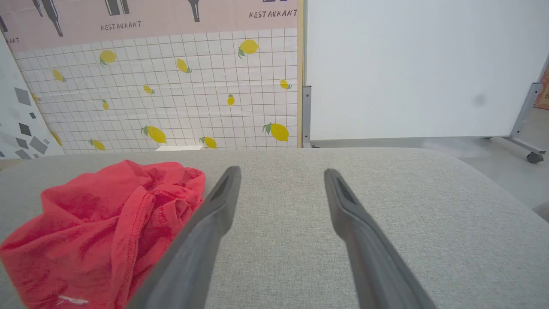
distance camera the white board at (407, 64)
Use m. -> The depth is 0.977 m.
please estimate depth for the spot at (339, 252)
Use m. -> 0.226 m or so.
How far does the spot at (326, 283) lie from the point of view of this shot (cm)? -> That's 19.8 cm.
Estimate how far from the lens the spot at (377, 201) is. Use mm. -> 294 mm, roughly.
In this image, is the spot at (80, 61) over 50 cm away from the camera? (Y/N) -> Y
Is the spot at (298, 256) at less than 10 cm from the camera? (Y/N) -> N
